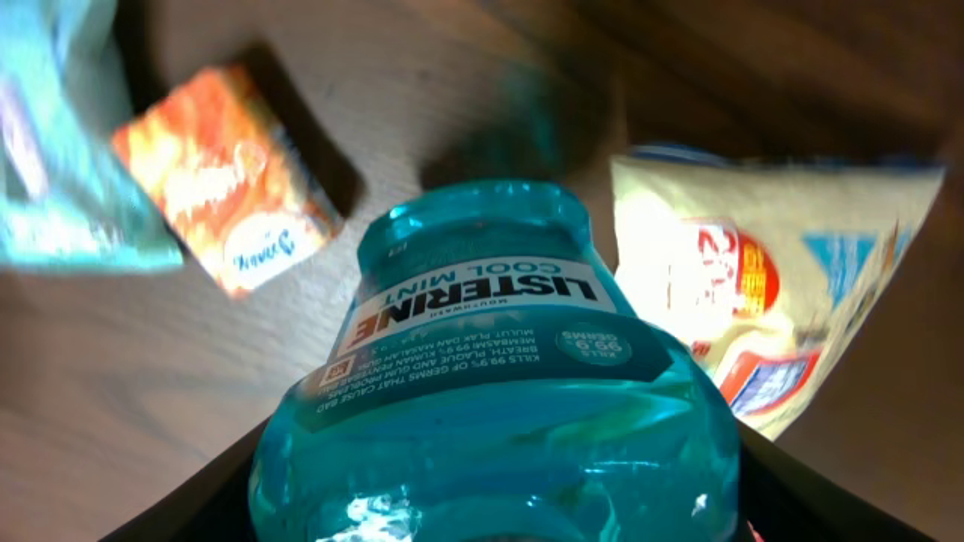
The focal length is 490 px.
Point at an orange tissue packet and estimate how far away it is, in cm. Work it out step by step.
Pixel: (243, 202)
Edge pixels: (169, 95), (287, 266)
Apparent size = sqrt((287 - 169)^2 + (266 - 95)^2) = 208 px
True size ≈ 7.1 cm
Distance = focal length * true size / apparent size = 490 * 7.1 / 208 = 16.7 cm
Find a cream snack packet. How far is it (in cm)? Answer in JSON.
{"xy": [764, 246], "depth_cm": 15.8}
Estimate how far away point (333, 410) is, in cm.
7.1
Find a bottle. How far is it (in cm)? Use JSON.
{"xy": [503, 414], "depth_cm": 6.6}
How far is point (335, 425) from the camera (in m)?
0.068
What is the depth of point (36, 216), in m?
0.173
